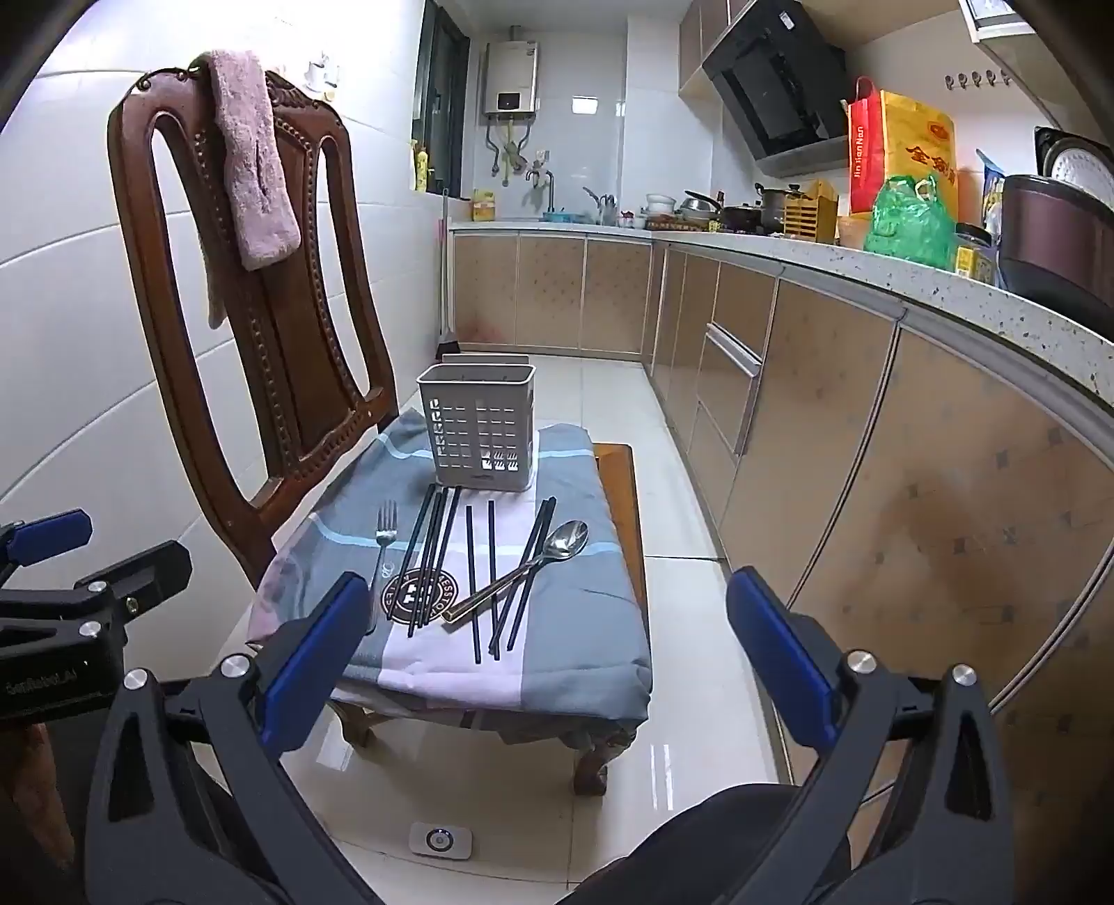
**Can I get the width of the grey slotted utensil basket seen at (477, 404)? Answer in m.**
0.141 m

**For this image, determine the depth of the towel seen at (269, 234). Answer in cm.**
35.0 cm

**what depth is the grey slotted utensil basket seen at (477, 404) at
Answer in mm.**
526 mm

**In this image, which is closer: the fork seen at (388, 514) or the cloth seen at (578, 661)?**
The cloth

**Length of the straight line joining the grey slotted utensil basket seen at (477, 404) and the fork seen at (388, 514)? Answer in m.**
0.186 m

